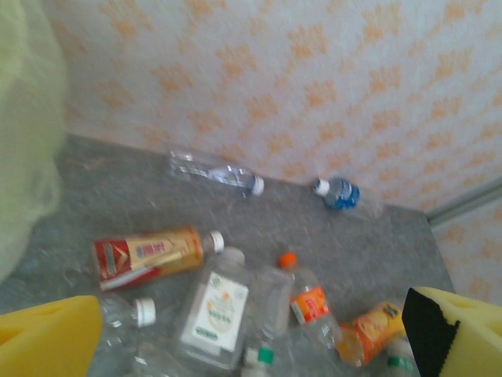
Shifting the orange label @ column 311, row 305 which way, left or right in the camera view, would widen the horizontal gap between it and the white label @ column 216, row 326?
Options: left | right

right

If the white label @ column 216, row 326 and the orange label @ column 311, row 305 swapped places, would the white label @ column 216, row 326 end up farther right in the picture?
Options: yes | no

yes

